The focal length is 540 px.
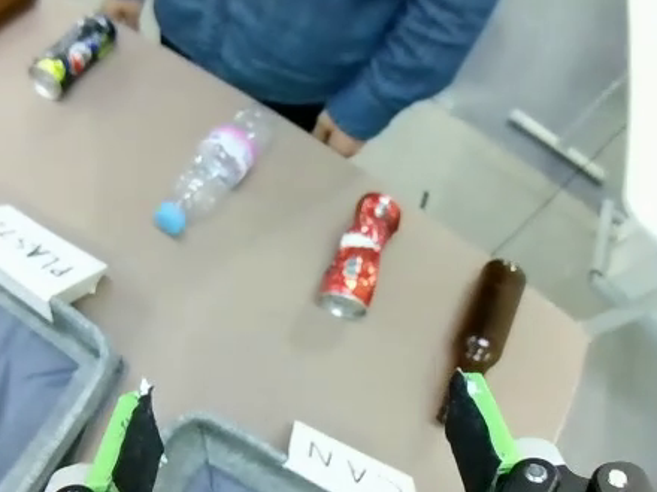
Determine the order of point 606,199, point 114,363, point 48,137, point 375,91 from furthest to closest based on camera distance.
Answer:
point 606,199, point 375,91, point 48,137, point 114,363

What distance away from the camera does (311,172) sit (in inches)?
24.24

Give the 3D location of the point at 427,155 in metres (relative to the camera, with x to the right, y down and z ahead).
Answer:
(0.363, -0.328, 1.945)

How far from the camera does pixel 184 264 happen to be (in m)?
0.527

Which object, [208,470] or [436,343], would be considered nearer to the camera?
[208,470]

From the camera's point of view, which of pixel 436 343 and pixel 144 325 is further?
pixel 436 343

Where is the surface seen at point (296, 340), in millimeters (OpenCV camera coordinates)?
(-31, 93, 529)

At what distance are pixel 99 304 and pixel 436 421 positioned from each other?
1.172ft

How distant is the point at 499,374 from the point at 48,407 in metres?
0.467

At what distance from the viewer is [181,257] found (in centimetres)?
53.0

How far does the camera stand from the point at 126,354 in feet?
1.556

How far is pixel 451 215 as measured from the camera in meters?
1.865

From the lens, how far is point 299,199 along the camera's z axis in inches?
23.47

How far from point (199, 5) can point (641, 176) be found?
73.7cm

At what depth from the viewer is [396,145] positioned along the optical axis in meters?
1.924

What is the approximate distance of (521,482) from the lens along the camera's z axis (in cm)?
9.3

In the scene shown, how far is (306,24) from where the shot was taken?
24.06 inches

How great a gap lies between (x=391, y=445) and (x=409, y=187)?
1.427m

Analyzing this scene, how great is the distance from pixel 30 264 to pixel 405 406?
378mm

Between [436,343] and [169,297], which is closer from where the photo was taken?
[169,297]

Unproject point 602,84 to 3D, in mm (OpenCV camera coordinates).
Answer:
(1068, -629, 1871)

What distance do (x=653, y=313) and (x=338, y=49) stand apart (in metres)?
1.882

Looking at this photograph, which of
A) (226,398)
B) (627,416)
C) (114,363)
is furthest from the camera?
(627,416)
